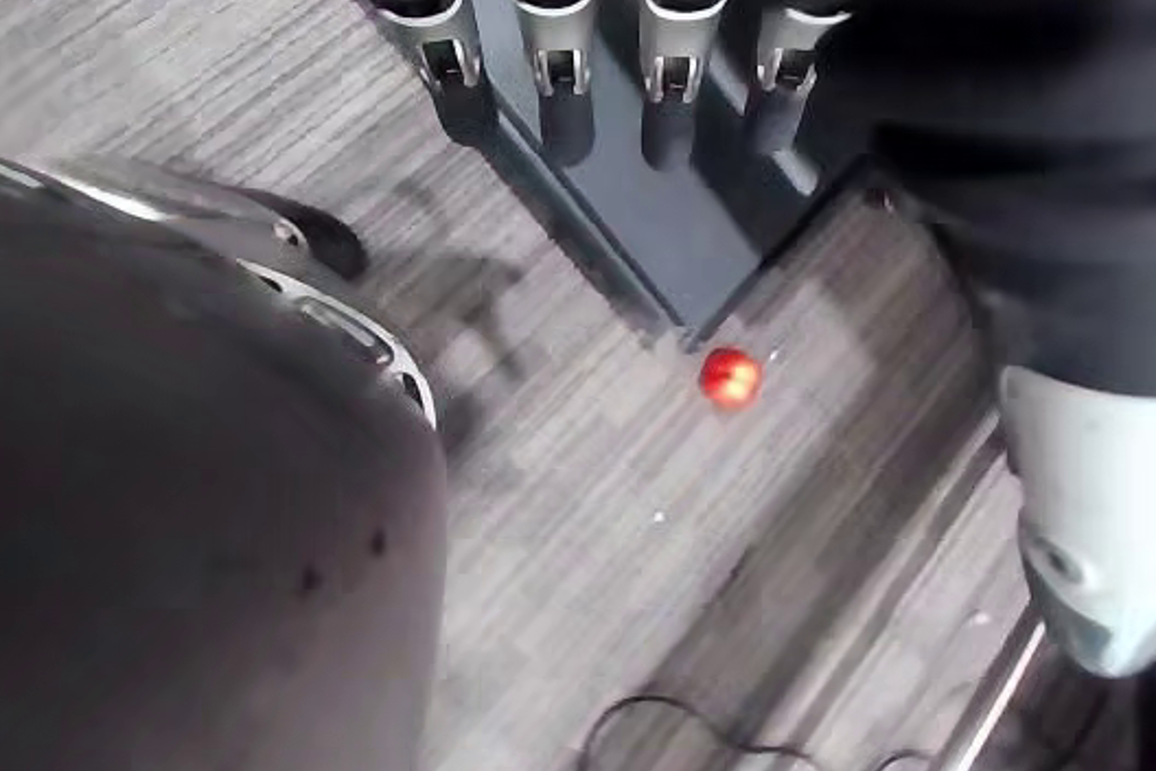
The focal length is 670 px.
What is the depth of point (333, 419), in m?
0.174
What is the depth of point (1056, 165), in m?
0.067
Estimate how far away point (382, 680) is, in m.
0.151
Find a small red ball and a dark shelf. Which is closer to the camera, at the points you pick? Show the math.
Small red ball: at (732, 377), depth ~ 65.6 cm
Dark shelf: at (666, 242), depth ~ 51.5 cm
Comparison: 51.5 < 65.6
Closer: dark shelf
